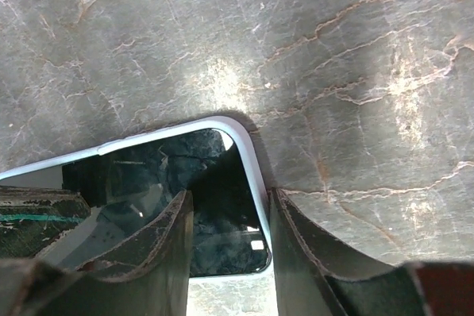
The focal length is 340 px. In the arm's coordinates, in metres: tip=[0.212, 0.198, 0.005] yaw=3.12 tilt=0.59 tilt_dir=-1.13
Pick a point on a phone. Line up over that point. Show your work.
Phone: pixel (194, 156)
Going straight down, the gripper lands at: (233, 195)
Error right in the picture ≈ -0.018 m
Error up in the picture ≈ 0.017 m
Picture right, in the arm's axes = (cos(yaw), sin(yaw)) = (cos(3.12), sin(3.12)) = (-1.000, 0.022)
Picture up, in the arm's axes = (-sin(yaw), cos(yaw)) = (-0.022, -1.000)
Move = error right × picture right + error up × picture up = -0.018 × (-1.000, 0.022) + 0.017 × (-0.022, -1.000) = (0.018, -0.017) m
Goal = tip + move = (0.212, 0.198) + (0.018, -0.017) = (0.230, 0.181) m
Length of the move = √(0.018² + (-0.017)²) = 0.025 m
Lined up already (within 0.02 m)? 0.025 ≥ 0.02, so no
